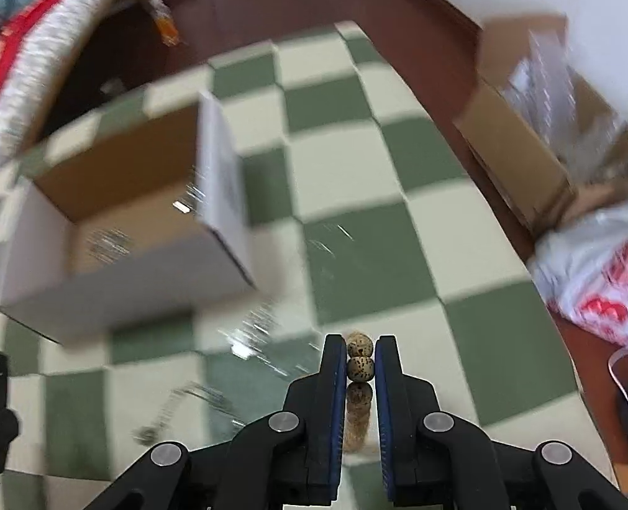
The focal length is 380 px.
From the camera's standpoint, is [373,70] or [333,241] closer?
[333,241]

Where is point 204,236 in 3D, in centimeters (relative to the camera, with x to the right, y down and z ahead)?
(-5.4, -0.9, 18.4)

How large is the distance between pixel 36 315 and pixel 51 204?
116mm

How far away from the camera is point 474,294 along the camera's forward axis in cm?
21.2

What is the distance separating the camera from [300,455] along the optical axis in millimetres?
71

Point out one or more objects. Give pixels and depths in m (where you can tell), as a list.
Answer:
- box [138,225]: 0.284 m
- white plastic bag [617,281]: 0.442 m
- brown carton [538,148]: 0.554 m
- wooden bead bracelet [360,361]

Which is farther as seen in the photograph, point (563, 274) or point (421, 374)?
point (563, 274)

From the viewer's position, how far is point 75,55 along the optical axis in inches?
31.58

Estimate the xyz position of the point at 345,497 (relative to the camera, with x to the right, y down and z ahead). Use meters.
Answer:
(0.013, 0.126, 0.170)

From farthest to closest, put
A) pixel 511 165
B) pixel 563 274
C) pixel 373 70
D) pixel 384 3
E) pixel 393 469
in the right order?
pixel 384 3 > pixel 511 165 > pixel 563 274 > pixel 373 70 > pixel 393 469

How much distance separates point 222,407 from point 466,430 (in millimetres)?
170

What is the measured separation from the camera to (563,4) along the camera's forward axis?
0.58 metres

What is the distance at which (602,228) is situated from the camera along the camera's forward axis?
495 mm

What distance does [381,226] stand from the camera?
9.67 inches

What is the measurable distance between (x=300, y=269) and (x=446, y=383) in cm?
11.2

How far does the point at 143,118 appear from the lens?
243mm

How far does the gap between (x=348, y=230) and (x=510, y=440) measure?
0.16 m

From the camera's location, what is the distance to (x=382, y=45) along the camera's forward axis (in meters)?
1.10
